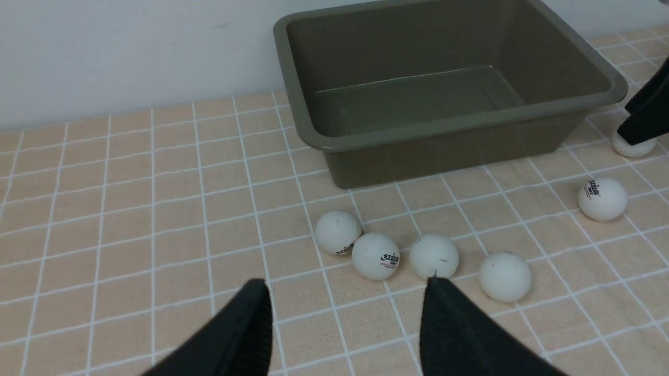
Operator: Width across the ball seen at (375,257), please. (in m) A rough figure will do.
Robot: 0.04 m.
